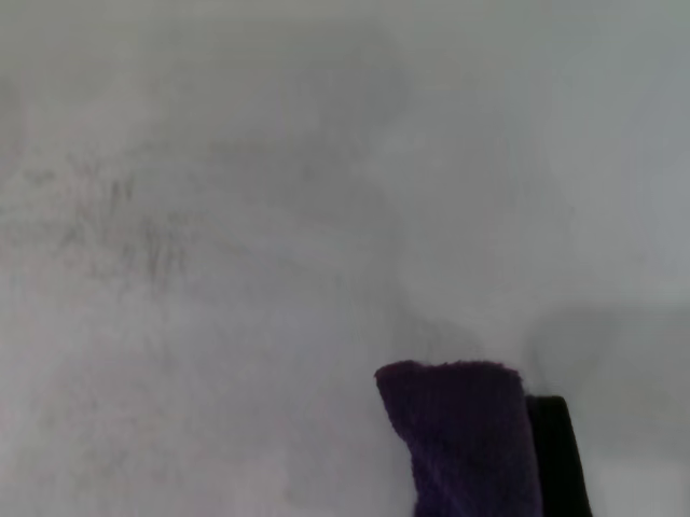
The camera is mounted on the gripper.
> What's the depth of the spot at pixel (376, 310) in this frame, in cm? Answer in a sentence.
It's 23.6 centimeters away.
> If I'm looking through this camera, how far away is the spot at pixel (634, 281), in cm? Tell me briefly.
24.1 centimeters or so.
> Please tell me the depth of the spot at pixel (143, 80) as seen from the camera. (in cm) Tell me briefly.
About 26.5 centimeters from the camera.
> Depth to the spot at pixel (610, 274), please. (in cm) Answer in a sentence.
The camera is 24.2 centimeters from the spot at pixel (610, 274).
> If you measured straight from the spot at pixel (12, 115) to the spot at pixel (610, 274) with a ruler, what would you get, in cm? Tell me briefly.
Estimated: 23.7 centimeters.
